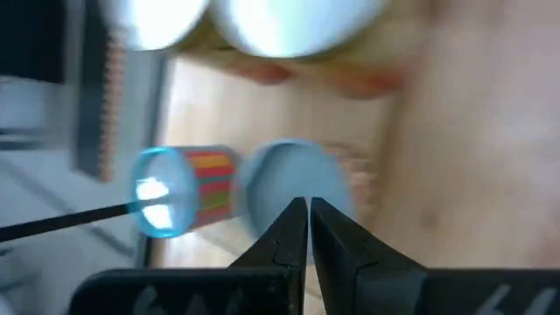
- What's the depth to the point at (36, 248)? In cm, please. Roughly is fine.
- 247cm
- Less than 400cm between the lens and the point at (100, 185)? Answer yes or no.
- Yes
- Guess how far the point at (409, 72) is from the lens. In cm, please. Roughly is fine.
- 20cm
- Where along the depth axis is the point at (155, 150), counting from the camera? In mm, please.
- 185mm
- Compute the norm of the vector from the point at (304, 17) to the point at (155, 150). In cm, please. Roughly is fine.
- 14cm
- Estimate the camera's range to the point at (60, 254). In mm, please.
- 2263mm
